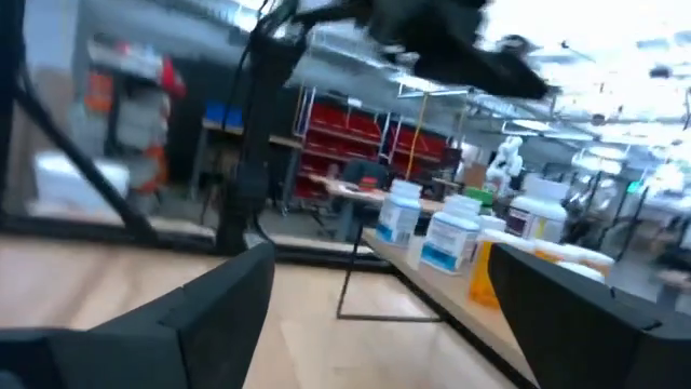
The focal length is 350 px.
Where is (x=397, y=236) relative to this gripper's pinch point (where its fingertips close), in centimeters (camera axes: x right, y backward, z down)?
(5.5, -34.2, 3.2)

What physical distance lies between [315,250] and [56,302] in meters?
0.452

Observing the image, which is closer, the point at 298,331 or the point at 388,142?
the point at 298,331

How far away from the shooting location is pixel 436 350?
50.6 cm

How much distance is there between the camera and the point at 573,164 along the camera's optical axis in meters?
4.577

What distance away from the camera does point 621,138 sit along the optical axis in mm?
4253

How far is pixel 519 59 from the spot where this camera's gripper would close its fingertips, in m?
0.291

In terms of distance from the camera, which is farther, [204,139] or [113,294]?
[204,139]

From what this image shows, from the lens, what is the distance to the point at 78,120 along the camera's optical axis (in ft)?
7.204

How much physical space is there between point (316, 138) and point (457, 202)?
4274 mm

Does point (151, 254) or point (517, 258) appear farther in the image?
point (151, 254)

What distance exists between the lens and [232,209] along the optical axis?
63.7 cm

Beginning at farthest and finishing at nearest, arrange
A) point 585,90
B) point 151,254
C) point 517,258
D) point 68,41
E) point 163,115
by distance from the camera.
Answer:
point 585,90 → point 68,41 → point 163,115 → point 151,254 → point 517,258

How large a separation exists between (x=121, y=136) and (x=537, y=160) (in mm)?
4761

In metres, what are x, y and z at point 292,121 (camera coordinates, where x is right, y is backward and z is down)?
(-0.703, -4.460, -0.956)

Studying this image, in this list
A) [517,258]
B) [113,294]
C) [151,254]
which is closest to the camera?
[517,258]

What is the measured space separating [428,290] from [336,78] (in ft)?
15.295

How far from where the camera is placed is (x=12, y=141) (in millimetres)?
514

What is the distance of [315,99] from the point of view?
4546 millimetres

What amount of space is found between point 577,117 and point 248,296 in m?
5.415

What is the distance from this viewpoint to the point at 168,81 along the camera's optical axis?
9.515 feet

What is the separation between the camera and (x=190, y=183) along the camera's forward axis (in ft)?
13.586

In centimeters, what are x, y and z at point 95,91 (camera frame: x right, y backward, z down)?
(-159.6, -219.5, -66.7)

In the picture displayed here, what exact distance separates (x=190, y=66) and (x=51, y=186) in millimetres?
2532

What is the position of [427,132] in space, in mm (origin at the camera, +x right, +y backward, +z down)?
(1121, -4914, -902)

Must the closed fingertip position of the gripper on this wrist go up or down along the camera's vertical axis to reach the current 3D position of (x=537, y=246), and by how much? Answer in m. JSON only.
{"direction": "down", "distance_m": 0.029}

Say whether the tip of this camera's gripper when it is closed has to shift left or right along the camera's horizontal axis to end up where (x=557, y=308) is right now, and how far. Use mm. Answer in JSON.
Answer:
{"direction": "right", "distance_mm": 36}
